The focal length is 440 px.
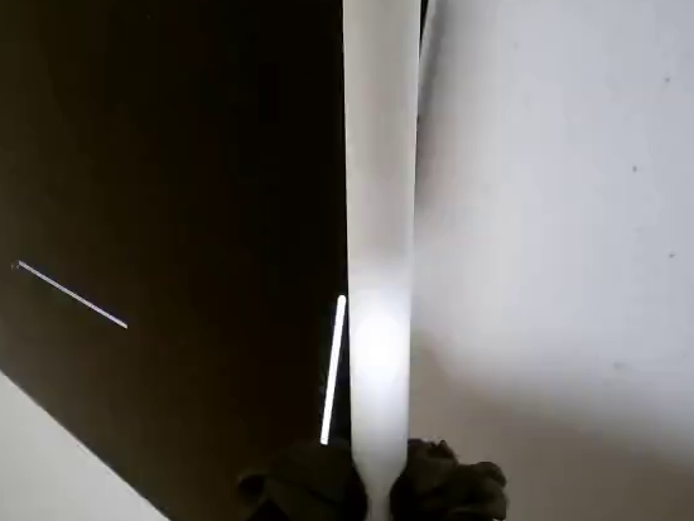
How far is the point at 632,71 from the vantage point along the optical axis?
0.325 ft

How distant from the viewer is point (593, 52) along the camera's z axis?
0.340 ft

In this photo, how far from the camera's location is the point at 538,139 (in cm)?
11.4

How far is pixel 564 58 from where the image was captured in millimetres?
107
